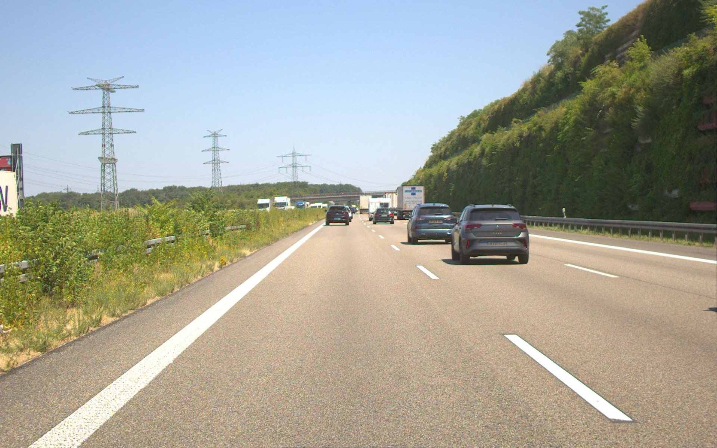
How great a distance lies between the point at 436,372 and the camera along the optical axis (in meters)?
11.7

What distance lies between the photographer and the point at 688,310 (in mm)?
18298

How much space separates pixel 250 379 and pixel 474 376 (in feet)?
6.60

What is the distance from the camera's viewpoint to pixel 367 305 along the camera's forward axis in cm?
1943

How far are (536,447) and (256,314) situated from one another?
10128 millimetres

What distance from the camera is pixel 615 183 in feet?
251

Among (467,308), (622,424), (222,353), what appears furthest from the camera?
(467,308)

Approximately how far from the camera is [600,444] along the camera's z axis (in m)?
8.25

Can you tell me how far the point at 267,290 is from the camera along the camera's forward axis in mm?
22832

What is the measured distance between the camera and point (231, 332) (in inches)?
600

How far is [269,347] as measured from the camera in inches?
541

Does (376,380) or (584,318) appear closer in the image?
(376,380)

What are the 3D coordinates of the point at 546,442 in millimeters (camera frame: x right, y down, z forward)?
(1218, 1418, 8196)

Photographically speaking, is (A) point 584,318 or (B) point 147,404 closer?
(B) point 147,404

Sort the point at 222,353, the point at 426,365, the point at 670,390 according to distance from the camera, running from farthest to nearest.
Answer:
1. the point at 222,353
2. the point at 426,365
3. the point at 670,390

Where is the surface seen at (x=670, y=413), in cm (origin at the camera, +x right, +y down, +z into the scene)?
(229, 141, 932)

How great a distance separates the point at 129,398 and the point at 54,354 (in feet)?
10.2

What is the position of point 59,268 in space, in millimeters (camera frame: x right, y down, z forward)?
(-4514, 739, 19442)

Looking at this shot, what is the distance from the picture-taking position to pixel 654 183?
2657 inches

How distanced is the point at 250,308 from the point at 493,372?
25.1 ft

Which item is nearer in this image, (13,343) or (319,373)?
(319,373)

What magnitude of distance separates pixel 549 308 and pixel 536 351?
5564 mm

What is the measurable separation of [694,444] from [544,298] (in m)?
12.5
